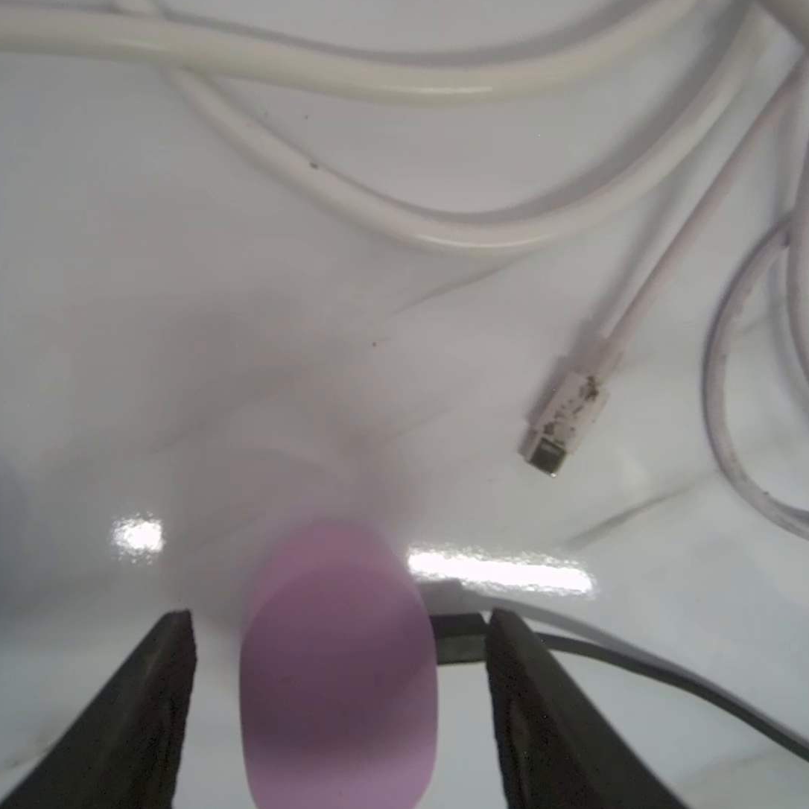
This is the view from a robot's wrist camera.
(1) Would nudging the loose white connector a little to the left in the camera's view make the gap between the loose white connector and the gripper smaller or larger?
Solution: smaller
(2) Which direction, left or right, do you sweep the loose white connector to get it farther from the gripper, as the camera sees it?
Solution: right
